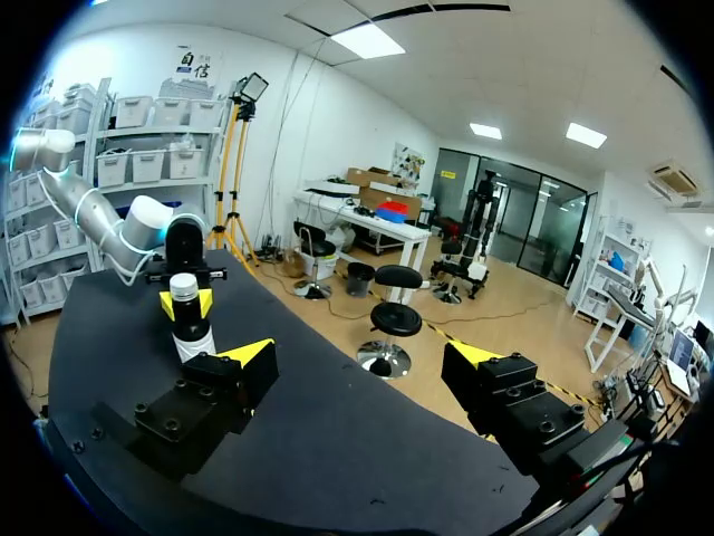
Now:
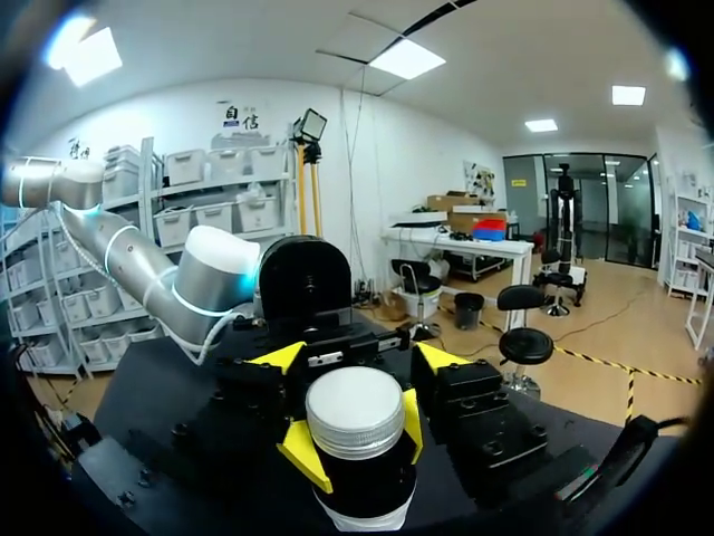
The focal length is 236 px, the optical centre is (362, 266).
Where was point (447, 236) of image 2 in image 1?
[352, 209]
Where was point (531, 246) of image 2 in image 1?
[429, 234]
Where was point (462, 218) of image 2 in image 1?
[376, 194]
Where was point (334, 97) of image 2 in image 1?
[287, 59]
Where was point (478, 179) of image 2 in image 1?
[406, 162]
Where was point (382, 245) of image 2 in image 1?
[294, 205]
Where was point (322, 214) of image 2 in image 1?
[243, 169]
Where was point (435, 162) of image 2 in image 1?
[366, 137]
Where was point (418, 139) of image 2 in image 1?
[357, 113]
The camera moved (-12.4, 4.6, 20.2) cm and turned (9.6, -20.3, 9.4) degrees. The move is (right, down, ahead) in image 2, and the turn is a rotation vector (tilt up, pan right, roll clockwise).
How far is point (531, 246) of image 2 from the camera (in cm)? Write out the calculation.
In image 1: (429, 234)
Lens distortion: too large to triangulate
Depth ≈ 149.7 cm
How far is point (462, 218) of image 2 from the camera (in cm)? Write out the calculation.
In image 1: (376, 194)
Lens distortion: too large to triangulate
Depth ≈ 272.8 cm
